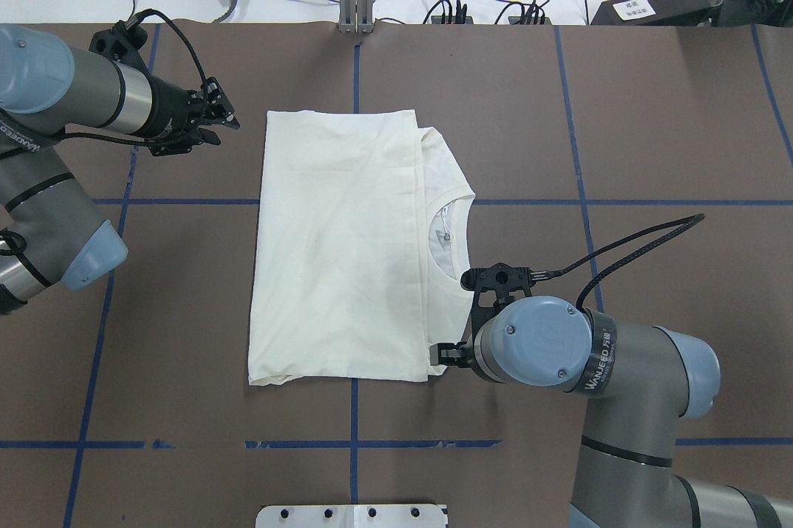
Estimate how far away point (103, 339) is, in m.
0.81
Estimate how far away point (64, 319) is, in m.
0.82
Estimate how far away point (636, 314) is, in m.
0.83
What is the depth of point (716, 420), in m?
0.78
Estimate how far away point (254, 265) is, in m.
0.85
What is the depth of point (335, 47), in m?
1.02
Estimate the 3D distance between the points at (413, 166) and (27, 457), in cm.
75.0
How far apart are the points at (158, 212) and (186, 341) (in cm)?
23.9
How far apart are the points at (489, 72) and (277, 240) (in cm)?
53.1
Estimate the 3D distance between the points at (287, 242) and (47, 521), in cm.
52.1
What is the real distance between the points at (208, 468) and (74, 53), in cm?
55.9
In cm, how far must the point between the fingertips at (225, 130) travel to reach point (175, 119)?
15.1
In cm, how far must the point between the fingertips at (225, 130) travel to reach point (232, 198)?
16.2
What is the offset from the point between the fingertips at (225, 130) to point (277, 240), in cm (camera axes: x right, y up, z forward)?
6.1, -15.8, 9.5
